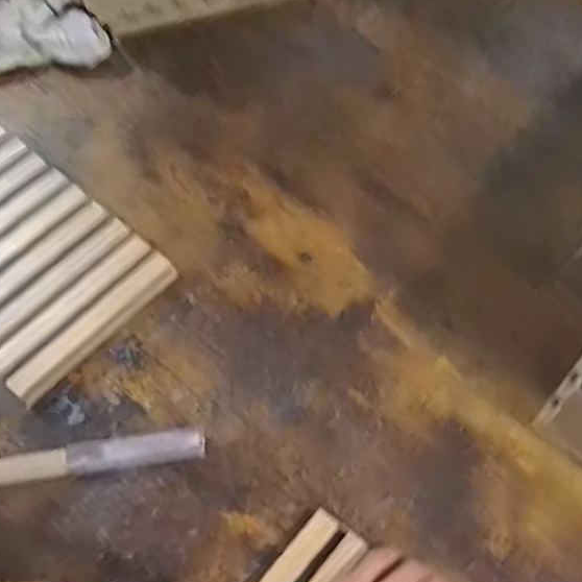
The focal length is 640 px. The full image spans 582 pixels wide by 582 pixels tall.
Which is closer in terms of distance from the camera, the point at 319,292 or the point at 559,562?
the point at 559,562

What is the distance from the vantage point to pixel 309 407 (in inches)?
23.06

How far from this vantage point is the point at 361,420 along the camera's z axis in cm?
57.2

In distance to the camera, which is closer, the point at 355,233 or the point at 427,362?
the point at 427,362

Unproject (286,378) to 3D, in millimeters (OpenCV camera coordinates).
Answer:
(-4, 85, 606)

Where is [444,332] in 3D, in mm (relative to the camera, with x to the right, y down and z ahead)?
(147, 41, 603)

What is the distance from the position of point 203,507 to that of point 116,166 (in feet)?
1.319

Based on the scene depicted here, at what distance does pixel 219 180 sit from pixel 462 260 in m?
0.298

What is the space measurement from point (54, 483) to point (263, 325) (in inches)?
9.25

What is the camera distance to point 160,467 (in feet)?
1.857

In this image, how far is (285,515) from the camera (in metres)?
0.533

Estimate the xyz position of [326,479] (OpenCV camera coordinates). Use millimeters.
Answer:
(31, 166, 544)

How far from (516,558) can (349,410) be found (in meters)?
0.194

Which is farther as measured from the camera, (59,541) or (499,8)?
(499,8)

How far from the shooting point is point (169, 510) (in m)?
0.547

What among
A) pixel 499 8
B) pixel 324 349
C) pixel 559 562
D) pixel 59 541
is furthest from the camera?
pixel 499 8

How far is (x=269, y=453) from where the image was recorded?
562mm

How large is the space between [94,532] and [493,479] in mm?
348

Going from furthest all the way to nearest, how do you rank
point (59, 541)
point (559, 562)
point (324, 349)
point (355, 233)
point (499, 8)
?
point (499, 8), point (355, 233), point (324, 349), point (59, 541), point (559, 562)

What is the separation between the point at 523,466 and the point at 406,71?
0.481m

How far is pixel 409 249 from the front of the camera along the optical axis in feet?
2.053

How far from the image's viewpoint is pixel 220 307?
66.2 centimetres

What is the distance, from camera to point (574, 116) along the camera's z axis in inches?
28.35
